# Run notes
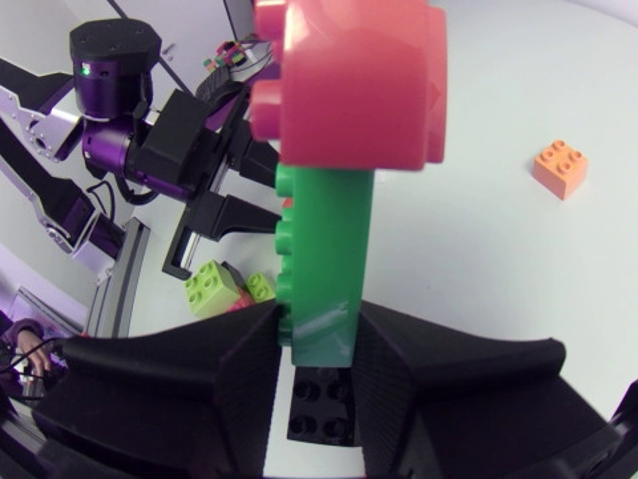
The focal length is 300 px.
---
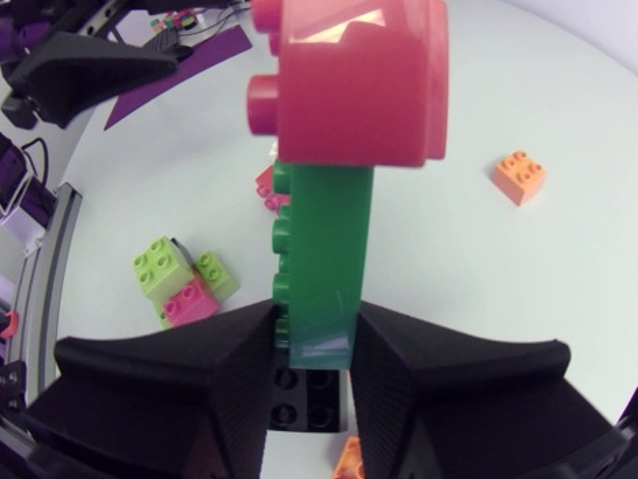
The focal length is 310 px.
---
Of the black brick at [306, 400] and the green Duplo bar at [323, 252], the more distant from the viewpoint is the black brick.
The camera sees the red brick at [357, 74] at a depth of 5.5 centimetres.
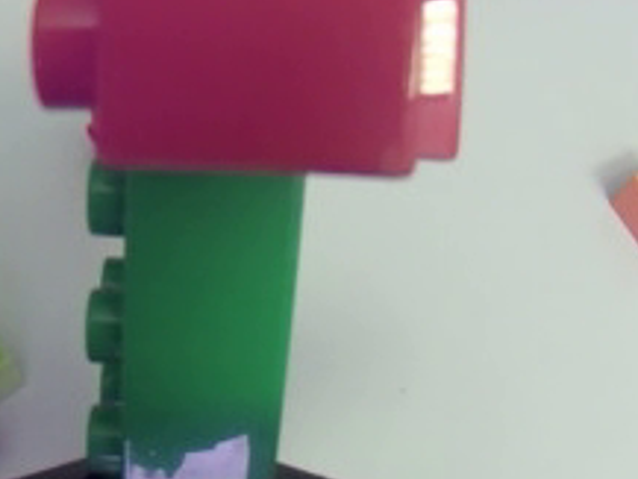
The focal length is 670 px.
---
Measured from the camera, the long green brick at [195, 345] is 8.2 centimetres away.
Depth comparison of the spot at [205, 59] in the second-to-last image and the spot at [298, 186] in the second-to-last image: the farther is the spot at [205, 59] in the second-to-last image.
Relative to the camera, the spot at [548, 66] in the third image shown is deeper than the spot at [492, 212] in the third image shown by 4.7 centimetres.
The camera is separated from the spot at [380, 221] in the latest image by 21.1 centimetres.
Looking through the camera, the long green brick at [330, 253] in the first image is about 8.5 centimetres away.
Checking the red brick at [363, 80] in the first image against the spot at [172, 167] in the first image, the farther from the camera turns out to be the spot at [172, 167] in the first image.
